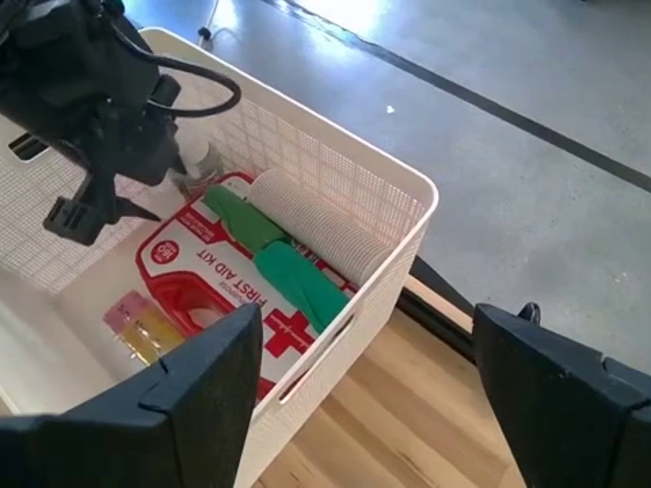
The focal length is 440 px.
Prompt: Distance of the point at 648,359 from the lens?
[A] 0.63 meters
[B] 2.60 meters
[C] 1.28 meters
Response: [C] 1.28 meters

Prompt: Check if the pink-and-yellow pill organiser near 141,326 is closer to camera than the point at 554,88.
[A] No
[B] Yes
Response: [B] Yes

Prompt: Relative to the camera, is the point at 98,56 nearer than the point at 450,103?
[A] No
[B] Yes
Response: [B] Yes

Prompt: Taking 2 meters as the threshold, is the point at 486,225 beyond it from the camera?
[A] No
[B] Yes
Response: [A] No

